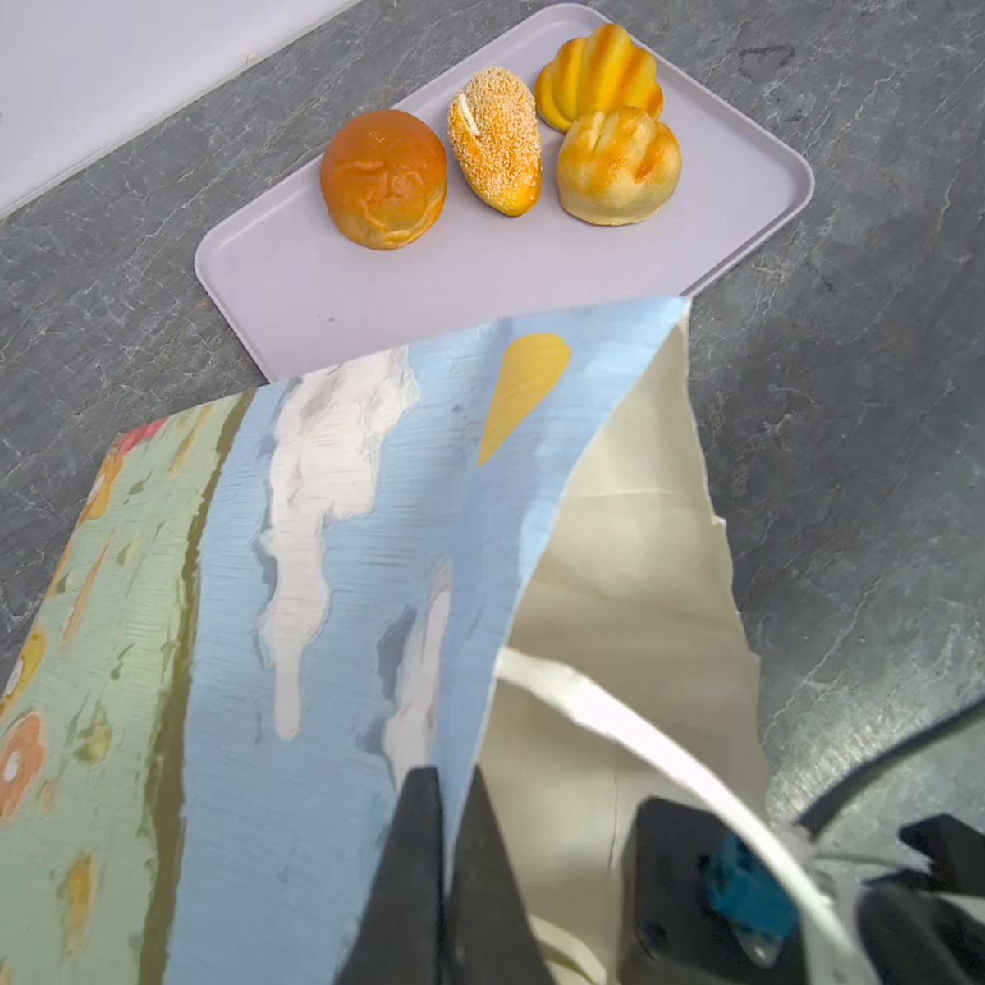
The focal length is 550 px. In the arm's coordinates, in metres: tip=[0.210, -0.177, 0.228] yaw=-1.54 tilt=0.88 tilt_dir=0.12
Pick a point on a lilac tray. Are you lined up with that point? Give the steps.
Lilac tray: at (320, 299)
Where the gripper would land if lowered vertically: (468, 761)
Error right in the image ~ -0.096 m
Error up in the image ~ 0.285 m
Image right, in the arm's axes = (cos(yaw), sin(yaw)) = (cos(-1.54), sin(-1.54)) = (0.031, -1.000)
Image up, in the arm's axes = (-sin(yaw), cos(yaw)) = (1.000, 0.031)
Move = error right * image right + error up * image up = -0.096 * (0.031, -1.000) + 0.285 * (1.000, 0.031) = (0.282, 0.105) m
New position = tip + move = (0.210, -0.177) + (0.282, 0.105) = (0.492, -0.072) m
Length of the move = sqrt(0.282**2 + 0.105**2) = 0.301 m
Lined up (within 0.02 m)? 0.301 >= 0.02, so no
